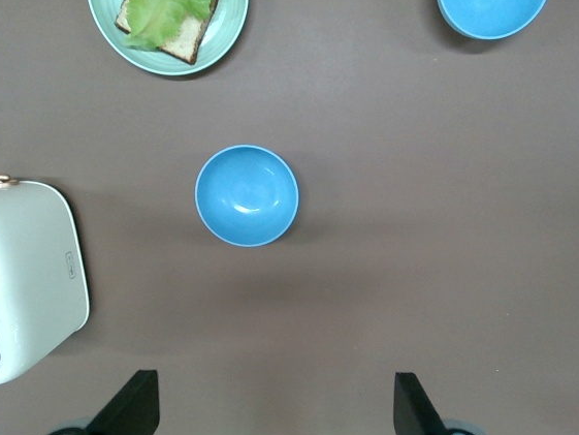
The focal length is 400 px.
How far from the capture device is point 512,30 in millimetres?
478

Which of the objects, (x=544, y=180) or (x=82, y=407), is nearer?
(x=544, y=180)

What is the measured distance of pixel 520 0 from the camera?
1.592 ft

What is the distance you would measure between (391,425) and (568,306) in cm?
34.1

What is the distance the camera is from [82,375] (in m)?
0.652

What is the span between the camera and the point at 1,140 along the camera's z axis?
0.572 metres

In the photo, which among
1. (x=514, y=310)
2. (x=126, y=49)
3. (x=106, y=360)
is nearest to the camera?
(x=126, y=49)

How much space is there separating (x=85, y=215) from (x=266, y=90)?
320 mm

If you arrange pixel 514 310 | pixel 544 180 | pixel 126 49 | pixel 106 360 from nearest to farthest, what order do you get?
1. pixel 126 49
2. pixel 544 180
3. pixel 514 310
4. pixel 106 360

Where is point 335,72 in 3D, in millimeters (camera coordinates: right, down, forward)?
(62, -193, 537)

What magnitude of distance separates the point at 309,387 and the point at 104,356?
33.3 cm

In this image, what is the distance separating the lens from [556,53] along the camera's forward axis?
20.49 inches

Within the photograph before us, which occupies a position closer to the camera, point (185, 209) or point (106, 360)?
point (185, 209)

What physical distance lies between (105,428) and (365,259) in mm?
507

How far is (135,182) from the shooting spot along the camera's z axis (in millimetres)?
579

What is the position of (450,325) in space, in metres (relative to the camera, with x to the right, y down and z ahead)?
(0.252, 0.170, 0.611)

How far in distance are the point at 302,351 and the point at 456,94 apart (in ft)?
1.447

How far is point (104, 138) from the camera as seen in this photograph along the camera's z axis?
56.7 cm

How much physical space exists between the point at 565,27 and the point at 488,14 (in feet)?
0.356

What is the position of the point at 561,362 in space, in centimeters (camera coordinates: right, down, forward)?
(44.0, 23.3, 61.8)

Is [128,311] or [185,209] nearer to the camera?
[185,209]

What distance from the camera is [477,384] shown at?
2.074ft

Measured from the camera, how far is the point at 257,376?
641 mm
